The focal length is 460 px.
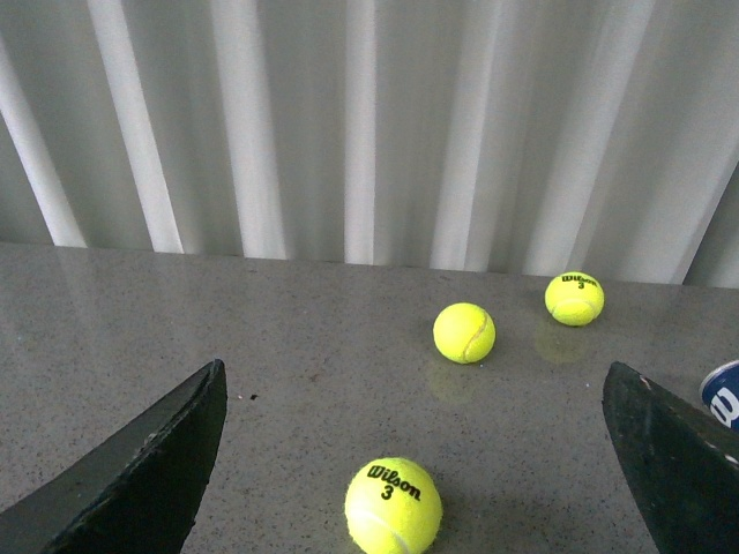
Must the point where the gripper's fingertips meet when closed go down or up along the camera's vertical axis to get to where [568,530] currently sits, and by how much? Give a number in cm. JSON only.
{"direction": "down", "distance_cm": 16.6}

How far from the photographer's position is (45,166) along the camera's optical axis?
634 millimetres

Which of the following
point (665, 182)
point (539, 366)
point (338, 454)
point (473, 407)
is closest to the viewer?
point (338, 454)

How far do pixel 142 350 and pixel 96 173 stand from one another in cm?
31.2

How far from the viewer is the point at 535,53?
1.760ft

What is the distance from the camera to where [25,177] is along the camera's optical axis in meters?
0.660

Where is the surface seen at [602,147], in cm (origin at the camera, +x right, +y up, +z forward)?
(29.6, 17.4, 58.2)

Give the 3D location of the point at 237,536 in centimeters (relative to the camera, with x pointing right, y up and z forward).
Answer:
(-9.7, -18.5, 33.5)

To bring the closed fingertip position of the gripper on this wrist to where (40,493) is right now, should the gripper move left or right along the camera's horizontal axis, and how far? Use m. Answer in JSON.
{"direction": "left", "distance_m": 0.054}

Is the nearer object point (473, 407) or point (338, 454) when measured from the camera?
point (338, 454)

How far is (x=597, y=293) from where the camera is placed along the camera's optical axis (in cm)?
56.8

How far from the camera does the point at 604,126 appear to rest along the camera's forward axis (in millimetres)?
569

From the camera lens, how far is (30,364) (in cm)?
48.5

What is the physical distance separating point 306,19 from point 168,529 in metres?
0.572

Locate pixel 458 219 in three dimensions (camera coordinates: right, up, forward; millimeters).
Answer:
(127, 91, 652)

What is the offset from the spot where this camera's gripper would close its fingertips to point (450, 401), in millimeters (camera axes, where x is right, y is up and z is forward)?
(73, -95, 358)

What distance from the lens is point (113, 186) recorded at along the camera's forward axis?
0.666 m

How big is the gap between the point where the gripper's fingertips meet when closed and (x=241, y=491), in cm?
32.1

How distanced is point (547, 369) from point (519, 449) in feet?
0.411

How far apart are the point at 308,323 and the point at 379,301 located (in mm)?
102

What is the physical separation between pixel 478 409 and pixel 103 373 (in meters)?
0.386

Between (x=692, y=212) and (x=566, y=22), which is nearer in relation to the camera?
(x=566, y=22)

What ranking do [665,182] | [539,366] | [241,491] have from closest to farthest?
1. [241,491]
2. [539,366]
3. [665,182]

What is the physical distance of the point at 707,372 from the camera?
0.512 metres

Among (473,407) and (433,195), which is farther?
(433,195)

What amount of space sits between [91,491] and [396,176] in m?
0.595

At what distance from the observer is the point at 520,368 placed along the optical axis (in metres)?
0.505
